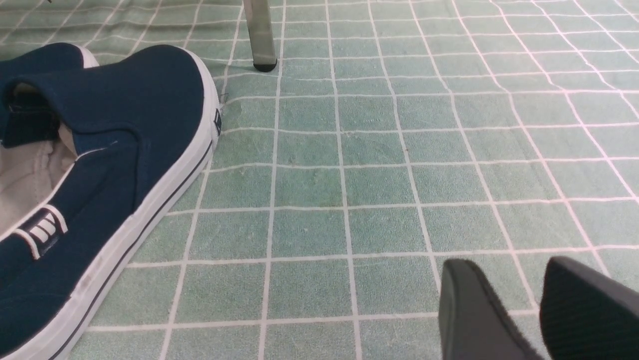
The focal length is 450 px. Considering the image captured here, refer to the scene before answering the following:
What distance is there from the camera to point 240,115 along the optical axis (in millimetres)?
367

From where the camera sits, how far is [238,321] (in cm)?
23.6

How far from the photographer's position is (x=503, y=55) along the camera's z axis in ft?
1.47

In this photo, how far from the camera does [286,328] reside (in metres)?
0.23

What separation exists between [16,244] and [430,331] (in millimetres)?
196

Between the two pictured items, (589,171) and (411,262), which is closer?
(411,262)

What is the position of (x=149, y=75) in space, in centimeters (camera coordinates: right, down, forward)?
(-12.4, -7.8, 31.3)

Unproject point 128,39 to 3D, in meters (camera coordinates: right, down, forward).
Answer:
(-0.205, -0.152, 0.466)

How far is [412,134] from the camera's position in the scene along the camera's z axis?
35.5 centimetres

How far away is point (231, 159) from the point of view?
12.92 inches

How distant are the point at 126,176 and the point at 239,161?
8.6 centimetres

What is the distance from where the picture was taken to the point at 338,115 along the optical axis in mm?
371

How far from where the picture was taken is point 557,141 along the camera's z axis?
350 mm

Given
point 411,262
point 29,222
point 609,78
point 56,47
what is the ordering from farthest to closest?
point 609,78, point 56,47, point 411,262, point 29,222

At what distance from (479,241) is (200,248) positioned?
16.8cm

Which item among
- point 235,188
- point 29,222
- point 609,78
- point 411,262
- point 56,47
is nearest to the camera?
point 29,222

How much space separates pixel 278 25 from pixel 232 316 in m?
0.35

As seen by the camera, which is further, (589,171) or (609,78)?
(609,78)

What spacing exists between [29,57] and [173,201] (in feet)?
0.57

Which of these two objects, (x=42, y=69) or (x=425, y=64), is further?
(x=425, y=64)

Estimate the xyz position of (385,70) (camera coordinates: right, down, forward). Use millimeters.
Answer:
(53, -111, 425)

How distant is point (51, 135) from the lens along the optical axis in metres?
0.28

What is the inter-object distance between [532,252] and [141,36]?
0.42 meters
